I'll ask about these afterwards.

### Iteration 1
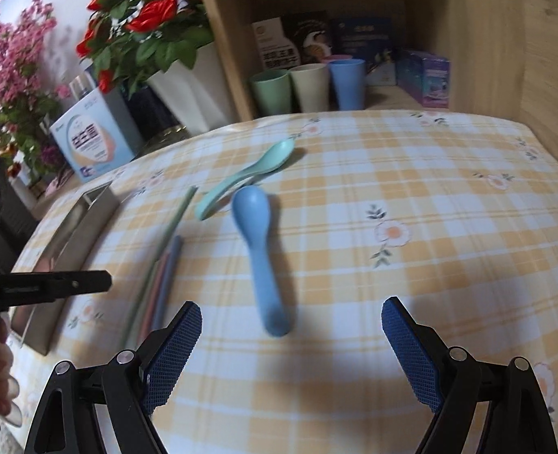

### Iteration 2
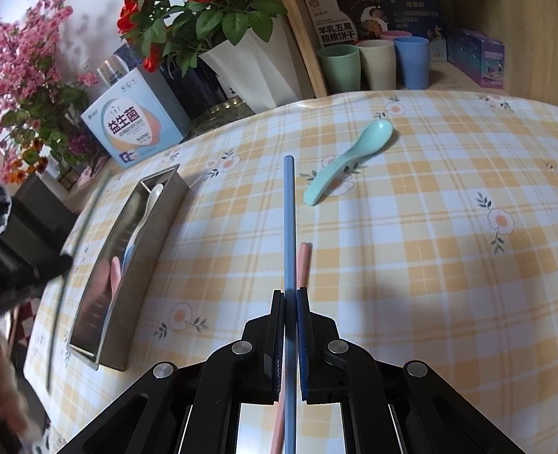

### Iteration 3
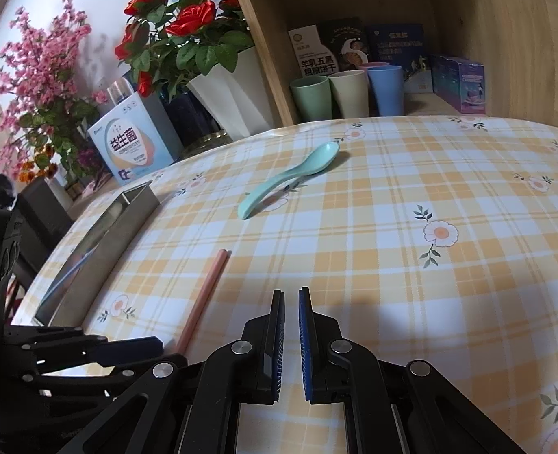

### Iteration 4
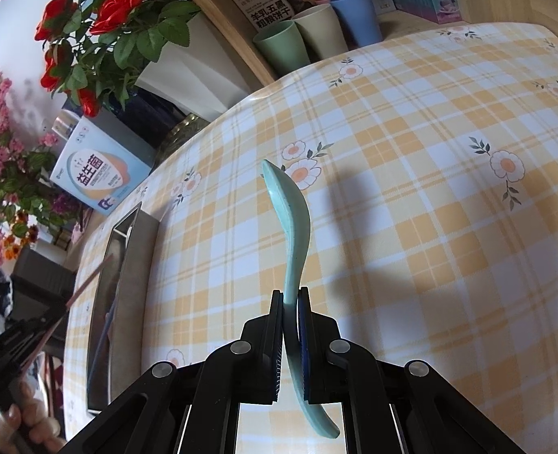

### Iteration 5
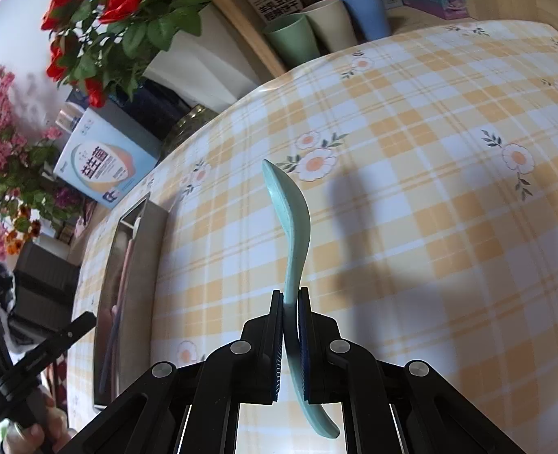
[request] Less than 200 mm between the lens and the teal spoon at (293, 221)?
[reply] Yes
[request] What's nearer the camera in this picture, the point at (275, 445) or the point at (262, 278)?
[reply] The nearer one is the point at (275, 445).
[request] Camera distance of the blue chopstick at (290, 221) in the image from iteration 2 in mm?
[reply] Somewhere near 152 mm.
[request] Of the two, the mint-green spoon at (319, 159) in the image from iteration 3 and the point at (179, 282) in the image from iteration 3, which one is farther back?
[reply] That's the mint-green spoon at (319, 159) in the image from iteration 3.
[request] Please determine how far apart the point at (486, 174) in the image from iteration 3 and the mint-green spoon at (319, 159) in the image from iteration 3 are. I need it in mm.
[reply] The distance is about 200 mm.
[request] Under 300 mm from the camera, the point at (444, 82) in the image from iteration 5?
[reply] Yes
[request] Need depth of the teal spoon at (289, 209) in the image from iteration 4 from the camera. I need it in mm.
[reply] It's 122 mm away.
